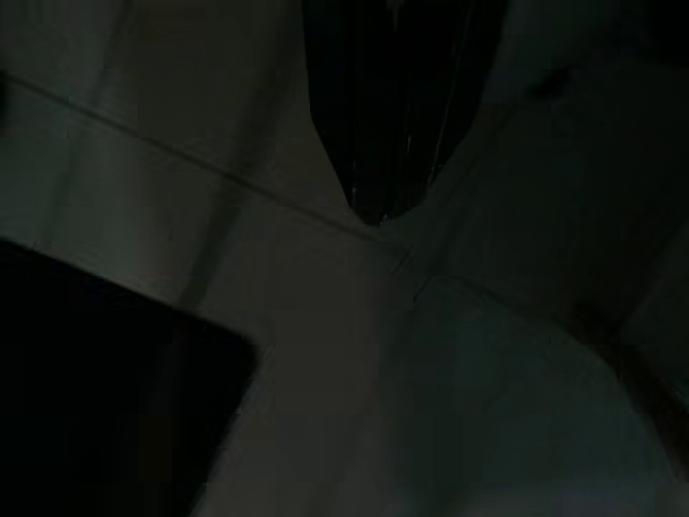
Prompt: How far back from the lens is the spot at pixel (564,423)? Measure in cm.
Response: 84.7

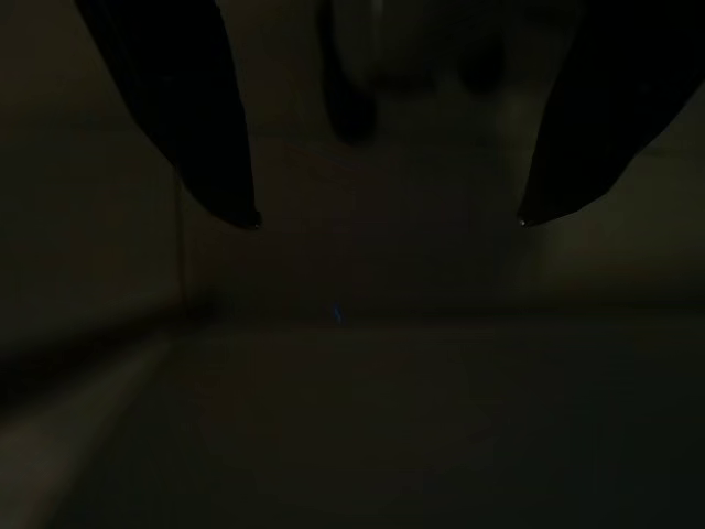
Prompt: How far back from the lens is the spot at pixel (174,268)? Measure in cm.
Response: 65.7

